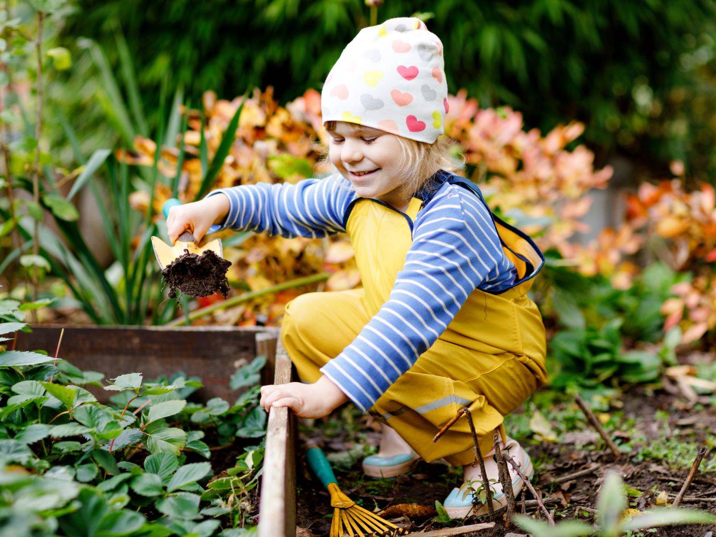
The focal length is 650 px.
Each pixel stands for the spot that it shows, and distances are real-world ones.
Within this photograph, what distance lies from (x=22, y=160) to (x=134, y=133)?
84 centimetres

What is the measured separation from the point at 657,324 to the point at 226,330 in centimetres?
174

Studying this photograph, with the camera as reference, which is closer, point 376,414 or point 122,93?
point 376,414

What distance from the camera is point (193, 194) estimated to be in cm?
218

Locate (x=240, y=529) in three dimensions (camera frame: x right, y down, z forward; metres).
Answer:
(-0.18, 0.40, 0.99)

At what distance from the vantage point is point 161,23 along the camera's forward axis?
3703 mm

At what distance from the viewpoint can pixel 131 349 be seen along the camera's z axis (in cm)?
175

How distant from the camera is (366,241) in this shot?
4.64 feet

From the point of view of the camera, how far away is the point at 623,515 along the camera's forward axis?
1228mm

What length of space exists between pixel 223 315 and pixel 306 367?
837 millimetres

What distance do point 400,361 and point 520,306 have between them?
41 cm

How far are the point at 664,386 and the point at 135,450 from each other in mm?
1664

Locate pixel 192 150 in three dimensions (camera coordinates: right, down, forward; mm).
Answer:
(-586, -418, 2309)

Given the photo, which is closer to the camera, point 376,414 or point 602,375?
point 376,414

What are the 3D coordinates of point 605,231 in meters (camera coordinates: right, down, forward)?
(1.11, -0.17, 2.93)

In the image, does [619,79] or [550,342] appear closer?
[550,342]

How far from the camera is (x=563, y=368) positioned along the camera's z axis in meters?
2.24

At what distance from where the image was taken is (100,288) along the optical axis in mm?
2143

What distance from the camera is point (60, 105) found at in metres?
3.91

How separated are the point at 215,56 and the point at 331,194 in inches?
96.0

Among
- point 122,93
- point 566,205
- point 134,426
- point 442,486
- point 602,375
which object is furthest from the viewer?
point 122,93

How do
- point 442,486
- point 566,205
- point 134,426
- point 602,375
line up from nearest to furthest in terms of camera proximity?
point 134,426
point 442,486
point 602,375
point 566,205

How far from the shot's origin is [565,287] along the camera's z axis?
2265 mm
